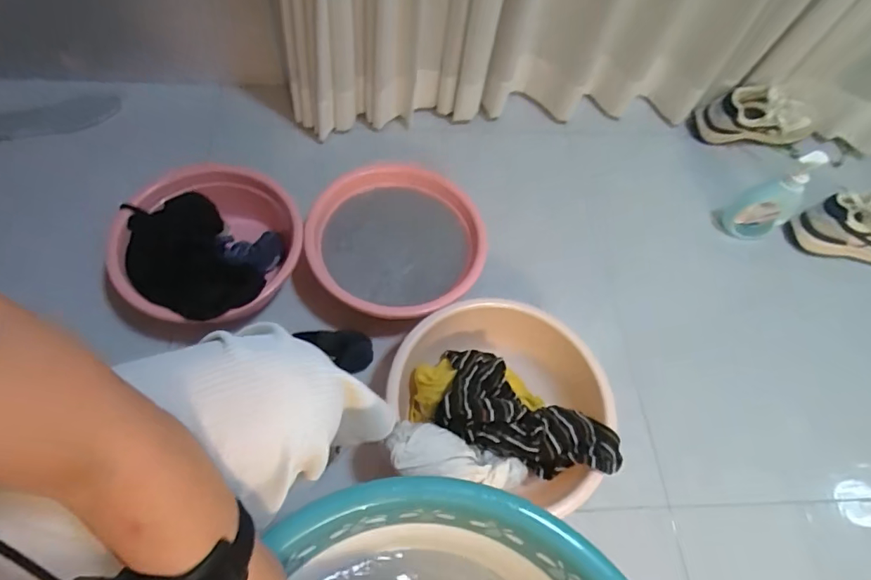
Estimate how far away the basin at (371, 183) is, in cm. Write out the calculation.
Edges: (304, 241), (487, 241)
Physical size across the line of sight ≈ 32.6 cm
Size in pixels = 487 − 304 = 183 px
Focal length ≈ 490 px
Distance = focal length × physical size / size in pixels = 490 × 32.6 / 183 = 87.3 cm
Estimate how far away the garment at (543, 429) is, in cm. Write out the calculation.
Edges: (443, 356), (622, 462)
Physical size across the line of sight ≈ 30.9 cm
Size in pixels = √((622 − 443)² + (462 − 356)²) = 208 px
Distance = focal length × physical size / size in pixels = 490 × 30.9 / 208 = 72.8 cm
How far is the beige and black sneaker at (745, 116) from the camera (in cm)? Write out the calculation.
Edges: (691, 117), (812, 120)
Physical size across the line of sight ≈ 28.0 cm
Size in pixels = √((812 − 691)² + (120 − 117)²) = 121 px
Distance = focal length × physical size / size in pixels = 490 × 28.0 / 121 = 113.4 cm
